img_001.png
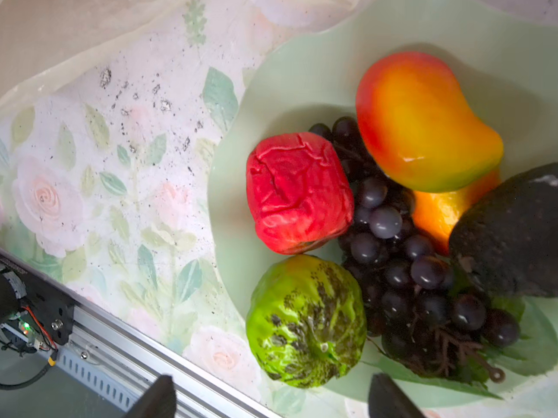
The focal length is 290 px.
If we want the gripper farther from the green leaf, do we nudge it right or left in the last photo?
left

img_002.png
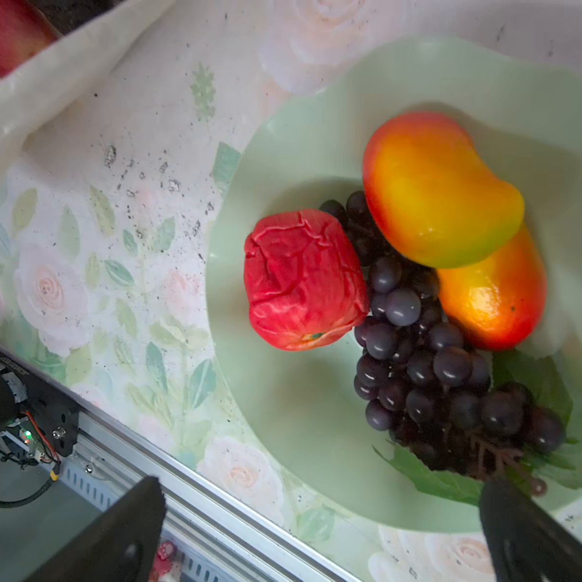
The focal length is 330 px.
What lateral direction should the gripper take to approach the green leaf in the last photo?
right

